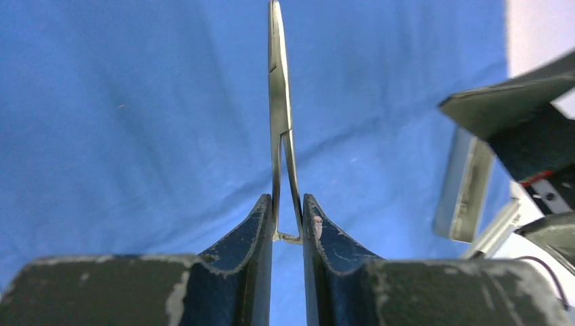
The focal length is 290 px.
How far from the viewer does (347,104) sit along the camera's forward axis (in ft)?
1.044

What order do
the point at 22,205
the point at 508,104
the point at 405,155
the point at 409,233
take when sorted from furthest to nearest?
the point at 409,233 → the point at 405,155 → the point at 508,104 → the point at 22,205

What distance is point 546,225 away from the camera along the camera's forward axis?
13.5cm

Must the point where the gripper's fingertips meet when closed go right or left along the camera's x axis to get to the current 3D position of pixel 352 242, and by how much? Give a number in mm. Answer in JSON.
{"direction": "right", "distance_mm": 20}

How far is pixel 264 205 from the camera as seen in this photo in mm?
121

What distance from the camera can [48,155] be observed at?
17.7 centimetres

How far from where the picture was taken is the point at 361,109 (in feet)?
1.089

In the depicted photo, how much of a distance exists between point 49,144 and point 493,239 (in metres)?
0.745

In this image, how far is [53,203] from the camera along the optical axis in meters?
0.181

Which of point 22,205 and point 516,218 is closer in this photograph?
point 22,205

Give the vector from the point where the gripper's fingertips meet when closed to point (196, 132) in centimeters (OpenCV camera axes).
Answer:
(-7.3, -4.3, 7.9)

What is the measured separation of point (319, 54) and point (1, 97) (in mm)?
239

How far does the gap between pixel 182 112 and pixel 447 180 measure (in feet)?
1.332

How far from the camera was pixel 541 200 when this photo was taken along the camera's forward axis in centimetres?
20.4

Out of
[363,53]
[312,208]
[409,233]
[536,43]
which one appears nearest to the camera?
[312,208]

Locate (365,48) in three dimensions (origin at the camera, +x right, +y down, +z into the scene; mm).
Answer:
(81, -128, 324)

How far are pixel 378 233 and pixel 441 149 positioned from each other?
0.172 meters

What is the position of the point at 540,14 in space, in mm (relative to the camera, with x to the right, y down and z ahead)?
(454, -272, 531)

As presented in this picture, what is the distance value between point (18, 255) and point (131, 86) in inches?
4.82

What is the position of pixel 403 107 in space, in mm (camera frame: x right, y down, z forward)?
(143, -72, 375)

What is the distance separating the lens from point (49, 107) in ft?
0.575

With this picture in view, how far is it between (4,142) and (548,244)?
0.297m

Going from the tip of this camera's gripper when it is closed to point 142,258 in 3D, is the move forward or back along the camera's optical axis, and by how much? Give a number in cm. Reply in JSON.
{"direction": "back", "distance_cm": 11.5}

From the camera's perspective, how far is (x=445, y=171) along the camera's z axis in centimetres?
45.5

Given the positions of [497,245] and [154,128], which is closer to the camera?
[154,128]

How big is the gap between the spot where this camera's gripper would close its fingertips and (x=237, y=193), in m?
0.114

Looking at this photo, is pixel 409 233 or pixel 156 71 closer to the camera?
pixel 156 71
